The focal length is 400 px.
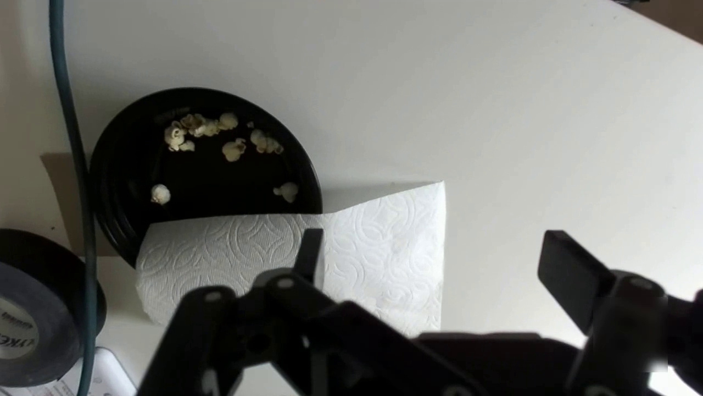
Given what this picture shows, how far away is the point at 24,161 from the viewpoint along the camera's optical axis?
0.356 meters

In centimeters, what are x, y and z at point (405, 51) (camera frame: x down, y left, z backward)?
(-11.6, -4.0, -31.7)

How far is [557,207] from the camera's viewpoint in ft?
1.221

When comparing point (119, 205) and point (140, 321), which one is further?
point (140, 321)

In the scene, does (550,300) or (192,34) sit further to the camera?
(550,300)

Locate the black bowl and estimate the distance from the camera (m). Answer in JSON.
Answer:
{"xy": [211, 187], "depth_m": 0.360}

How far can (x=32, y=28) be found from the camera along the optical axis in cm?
31.2

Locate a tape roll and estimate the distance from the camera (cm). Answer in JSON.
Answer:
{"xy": [52, 316], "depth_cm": 36.8}

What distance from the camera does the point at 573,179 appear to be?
361 millimetres

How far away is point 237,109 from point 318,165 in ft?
0.298

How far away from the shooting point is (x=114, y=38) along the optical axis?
1.031 ft

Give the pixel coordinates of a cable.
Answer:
(70, 124)

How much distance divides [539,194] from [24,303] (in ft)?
1.556

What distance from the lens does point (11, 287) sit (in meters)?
0.355

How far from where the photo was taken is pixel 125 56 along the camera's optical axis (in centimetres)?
32.0

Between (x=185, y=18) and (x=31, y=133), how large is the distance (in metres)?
0.173

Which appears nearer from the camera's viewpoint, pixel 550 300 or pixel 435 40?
pixel 435 40

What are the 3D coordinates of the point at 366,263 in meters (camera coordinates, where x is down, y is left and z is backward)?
(0.057, -0.011, -0.356)

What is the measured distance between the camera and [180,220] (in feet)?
1.123

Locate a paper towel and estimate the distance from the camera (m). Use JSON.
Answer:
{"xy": [351, 241], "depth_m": 0.340}

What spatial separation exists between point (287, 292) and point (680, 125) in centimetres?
38.3
